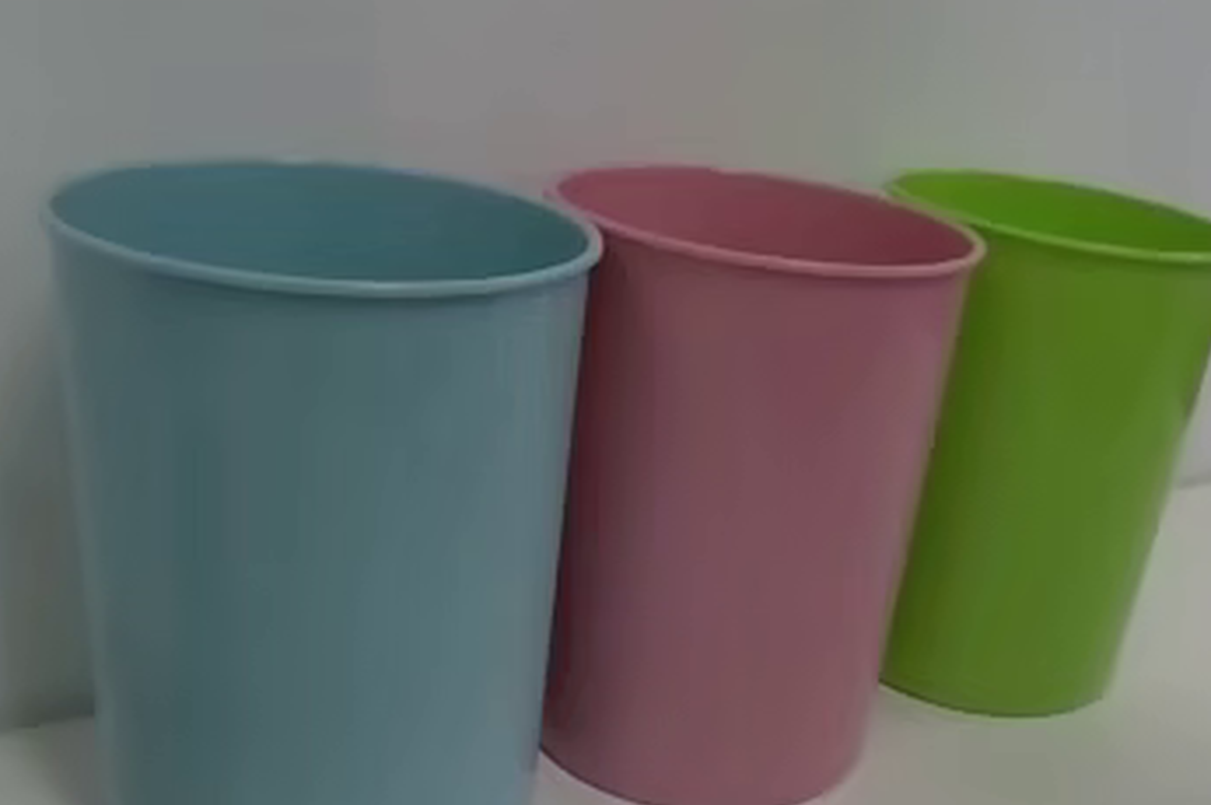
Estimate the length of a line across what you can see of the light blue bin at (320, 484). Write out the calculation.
Actual size: about 14.2 cm
Edges: (85, 547), (554, 547)
Size in the image = 554 - 85 = 469 px
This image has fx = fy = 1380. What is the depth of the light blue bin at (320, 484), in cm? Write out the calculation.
Depth = focal length * actual size / size in the image = 1380 * 14.2 / 469 = 41.8 cm
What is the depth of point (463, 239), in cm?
50.2
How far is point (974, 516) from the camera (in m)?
0.61
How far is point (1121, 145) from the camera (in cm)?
75.9
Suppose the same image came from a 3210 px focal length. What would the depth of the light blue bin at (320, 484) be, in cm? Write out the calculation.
Depth = focal length * actual size / size in the image = 3210 * 14.2 / 469 = 97.2 cm
